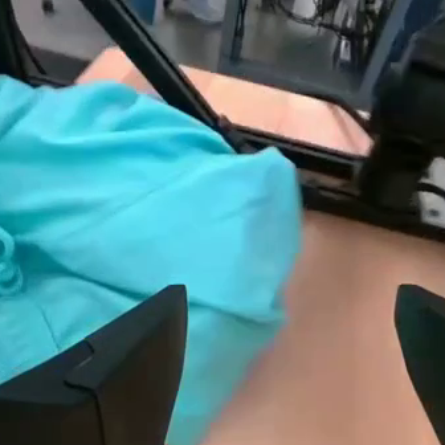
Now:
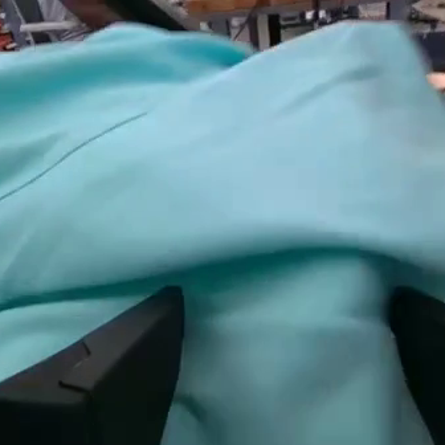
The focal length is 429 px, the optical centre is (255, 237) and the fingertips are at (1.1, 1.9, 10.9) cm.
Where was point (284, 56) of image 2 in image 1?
[226, 172]
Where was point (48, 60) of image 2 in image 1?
[103, 140]
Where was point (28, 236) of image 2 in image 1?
[89, 258]
